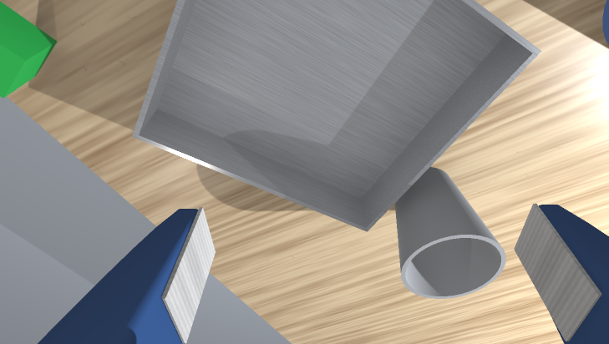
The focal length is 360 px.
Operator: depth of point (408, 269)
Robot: ~25.9 centimetres
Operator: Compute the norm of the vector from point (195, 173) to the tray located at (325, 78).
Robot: ~13.0 centimetres
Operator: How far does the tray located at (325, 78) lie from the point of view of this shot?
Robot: ~23.6 centimetres
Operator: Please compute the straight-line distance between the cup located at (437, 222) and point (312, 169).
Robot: ~10.2 centimetres
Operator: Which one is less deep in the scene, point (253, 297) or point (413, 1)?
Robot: point (413, 1)
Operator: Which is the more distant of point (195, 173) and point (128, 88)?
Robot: point (195, 173)
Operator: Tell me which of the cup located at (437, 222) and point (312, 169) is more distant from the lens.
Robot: point (312, 169)
